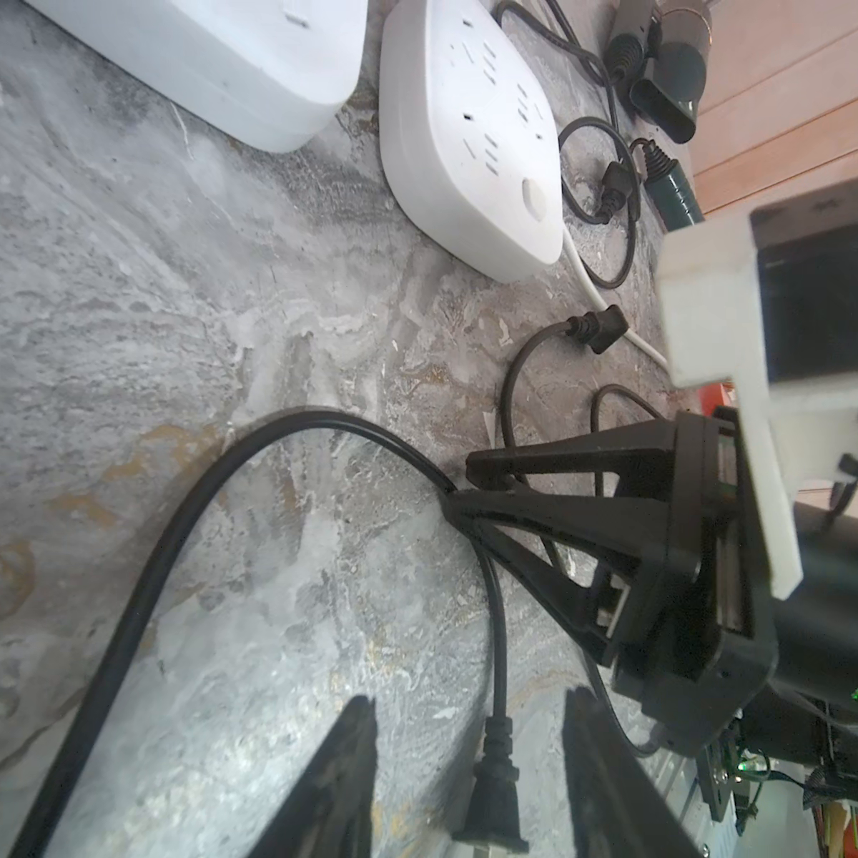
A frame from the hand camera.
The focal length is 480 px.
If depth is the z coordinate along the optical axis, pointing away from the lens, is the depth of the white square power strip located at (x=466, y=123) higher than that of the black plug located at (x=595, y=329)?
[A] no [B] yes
A
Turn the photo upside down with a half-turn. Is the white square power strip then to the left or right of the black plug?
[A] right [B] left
A
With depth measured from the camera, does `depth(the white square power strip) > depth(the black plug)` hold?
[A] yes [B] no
B
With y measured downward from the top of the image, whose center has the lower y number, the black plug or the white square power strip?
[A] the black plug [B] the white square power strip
B
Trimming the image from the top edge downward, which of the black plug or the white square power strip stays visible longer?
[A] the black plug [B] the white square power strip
A
